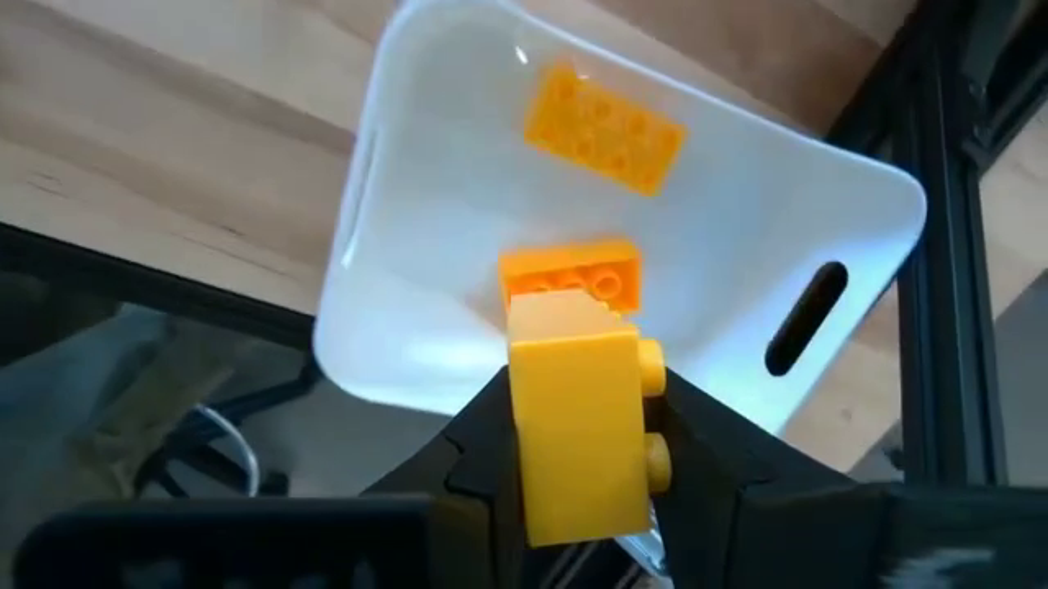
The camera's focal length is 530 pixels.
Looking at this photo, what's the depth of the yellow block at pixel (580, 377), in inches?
I'd say 3.2in.
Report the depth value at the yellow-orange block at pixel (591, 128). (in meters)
Its depth is about 0.228m.
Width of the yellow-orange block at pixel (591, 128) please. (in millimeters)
Something like 33mm.
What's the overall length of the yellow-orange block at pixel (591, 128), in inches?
It measures roughly 2.7in.
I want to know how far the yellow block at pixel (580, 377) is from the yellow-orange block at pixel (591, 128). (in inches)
~6.7in
